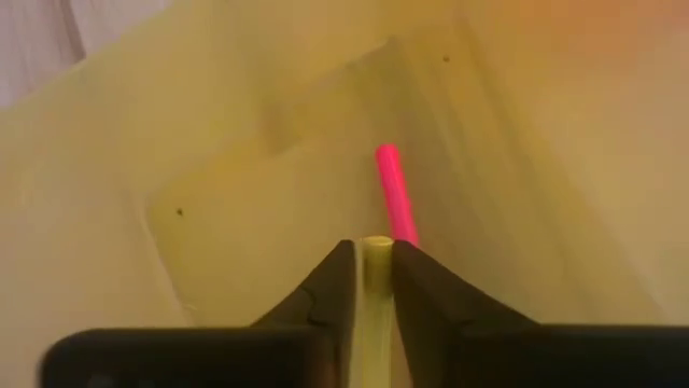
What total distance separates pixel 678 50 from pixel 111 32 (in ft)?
0.808

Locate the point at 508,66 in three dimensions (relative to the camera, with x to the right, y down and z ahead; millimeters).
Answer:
(68, -52, 140)

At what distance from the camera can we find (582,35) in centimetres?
13.7

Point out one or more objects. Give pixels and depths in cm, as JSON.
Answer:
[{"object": "yellow marker", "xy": [375, 259], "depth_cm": 10.8}]

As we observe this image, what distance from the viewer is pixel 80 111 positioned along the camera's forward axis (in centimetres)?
16.8

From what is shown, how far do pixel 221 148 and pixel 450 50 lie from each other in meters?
0.107

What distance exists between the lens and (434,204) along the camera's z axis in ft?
0.459

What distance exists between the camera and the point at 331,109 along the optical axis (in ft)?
0.489

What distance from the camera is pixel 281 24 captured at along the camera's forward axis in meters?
0.156

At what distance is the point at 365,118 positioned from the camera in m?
0.147

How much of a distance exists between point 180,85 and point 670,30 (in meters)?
0.204

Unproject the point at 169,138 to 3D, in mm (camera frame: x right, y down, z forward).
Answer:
(-79, -26, 160)

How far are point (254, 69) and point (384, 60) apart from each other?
58mm

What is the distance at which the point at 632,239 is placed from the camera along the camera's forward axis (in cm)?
12.8

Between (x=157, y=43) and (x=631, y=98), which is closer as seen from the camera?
(x=631, y=98)

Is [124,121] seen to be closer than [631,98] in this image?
No

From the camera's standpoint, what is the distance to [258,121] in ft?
0.503
